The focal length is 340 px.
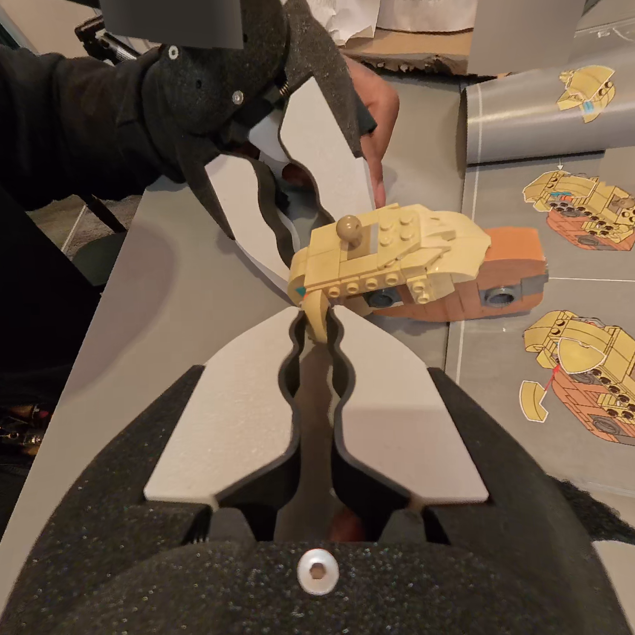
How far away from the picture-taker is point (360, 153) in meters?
0.159

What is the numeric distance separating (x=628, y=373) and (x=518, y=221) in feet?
0.308

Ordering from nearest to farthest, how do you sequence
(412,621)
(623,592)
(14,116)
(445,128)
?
(412,621) → (623,592) → (445,128) → (14,116)

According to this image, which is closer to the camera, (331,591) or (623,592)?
(331,591)

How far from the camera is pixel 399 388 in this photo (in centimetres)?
8.7

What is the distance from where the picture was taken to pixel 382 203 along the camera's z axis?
193 millimetres

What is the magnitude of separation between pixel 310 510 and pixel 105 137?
0.339m

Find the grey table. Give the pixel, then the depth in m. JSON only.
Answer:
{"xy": [156, 302], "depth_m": 0.245}

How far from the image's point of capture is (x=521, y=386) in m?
0.148

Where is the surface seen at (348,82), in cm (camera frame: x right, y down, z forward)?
(1.4, -10.1, 15.5)

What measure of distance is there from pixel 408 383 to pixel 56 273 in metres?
0.330

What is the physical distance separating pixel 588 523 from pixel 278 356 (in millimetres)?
126

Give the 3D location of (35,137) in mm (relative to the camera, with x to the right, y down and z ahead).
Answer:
(-246, -155, 308)

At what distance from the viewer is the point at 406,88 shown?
0.300 metres

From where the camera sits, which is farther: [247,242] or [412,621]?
[247,242]

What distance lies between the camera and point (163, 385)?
8.02 inches

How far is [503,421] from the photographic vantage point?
14.2 centimetres

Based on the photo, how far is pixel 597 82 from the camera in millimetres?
182

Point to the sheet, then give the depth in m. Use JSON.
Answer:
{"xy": [572, 324], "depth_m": 0.155}
